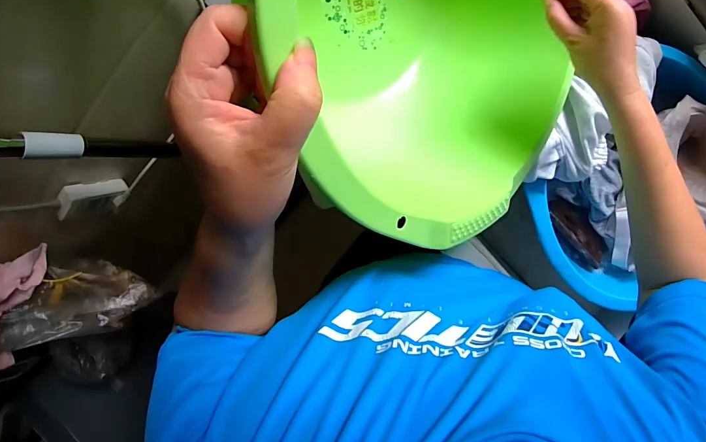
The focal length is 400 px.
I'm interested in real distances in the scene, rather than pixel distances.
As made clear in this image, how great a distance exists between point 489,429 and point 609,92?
268mm

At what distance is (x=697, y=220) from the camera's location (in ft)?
0.831

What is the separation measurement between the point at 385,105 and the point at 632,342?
33.9 cm

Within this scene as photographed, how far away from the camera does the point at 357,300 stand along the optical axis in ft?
0.964

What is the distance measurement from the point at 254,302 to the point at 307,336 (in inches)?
2.22

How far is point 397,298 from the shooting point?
0.965ft

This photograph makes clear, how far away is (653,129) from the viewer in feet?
0.847

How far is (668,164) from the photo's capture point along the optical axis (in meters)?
0.259

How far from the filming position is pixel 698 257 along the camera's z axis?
0.817 feet

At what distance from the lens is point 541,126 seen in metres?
0.368

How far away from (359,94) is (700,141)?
0.568 m

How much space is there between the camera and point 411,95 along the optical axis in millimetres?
412

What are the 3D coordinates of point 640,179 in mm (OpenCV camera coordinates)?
(241, -28, 275)

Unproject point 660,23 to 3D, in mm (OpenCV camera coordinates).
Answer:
(463, -290, 421)

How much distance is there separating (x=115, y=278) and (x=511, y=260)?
2.368 ft

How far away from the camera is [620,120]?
0.882ft

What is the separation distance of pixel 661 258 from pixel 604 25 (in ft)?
0.678

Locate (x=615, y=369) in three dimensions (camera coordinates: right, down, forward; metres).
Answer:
(0.170, 0.107, 0.216)
